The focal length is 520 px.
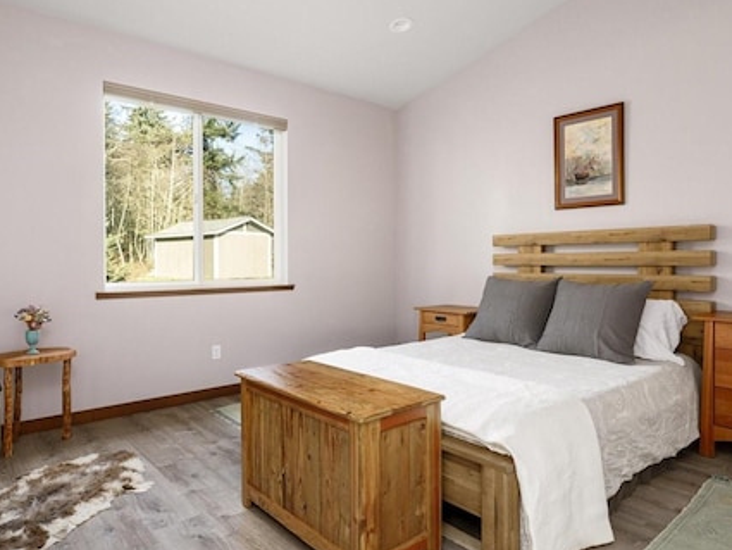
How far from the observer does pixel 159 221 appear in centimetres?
387

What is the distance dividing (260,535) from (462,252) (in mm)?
3076

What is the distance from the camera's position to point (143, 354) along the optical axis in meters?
3.73

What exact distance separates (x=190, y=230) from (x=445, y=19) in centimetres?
251

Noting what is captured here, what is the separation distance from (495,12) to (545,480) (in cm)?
337

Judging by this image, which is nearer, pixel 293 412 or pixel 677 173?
pixel 293 412

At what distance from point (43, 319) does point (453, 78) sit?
3753 millimetres

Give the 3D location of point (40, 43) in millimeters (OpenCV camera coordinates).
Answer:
(-2055, -1460, 3236)

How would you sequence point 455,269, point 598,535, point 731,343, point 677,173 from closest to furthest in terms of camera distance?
point 598,535 → point 731,343 → point 677,173 → point 455,269

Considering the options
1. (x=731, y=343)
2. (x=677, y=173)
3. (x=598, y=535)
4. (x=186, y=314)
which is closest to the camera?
(x=598, y=535)

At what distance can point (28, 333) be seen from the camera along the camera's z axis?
3.06 meters

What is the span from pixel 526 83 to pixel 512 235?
4.01ft

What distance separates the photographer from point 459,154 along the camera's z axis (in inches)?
182

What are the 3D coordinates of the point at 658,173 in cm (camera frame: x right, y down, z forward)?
(194, -68, 338)

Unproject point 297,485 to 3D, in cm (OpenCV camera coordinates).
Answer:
(-27, 81, 202)

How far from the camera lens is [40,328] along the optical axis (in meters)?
3.29

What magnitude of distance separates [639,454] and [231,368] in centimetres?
296

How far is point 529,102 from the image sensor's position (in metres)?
4.08

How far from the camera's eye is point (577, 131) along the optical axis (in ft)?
12.3

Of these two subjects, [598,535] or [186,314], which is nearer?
[598,535]

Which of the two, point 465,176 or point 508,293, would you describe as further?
point 465,176

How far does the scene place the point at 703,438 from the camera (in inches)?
112

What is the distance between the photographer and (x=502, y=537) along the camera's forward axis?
1.76 m
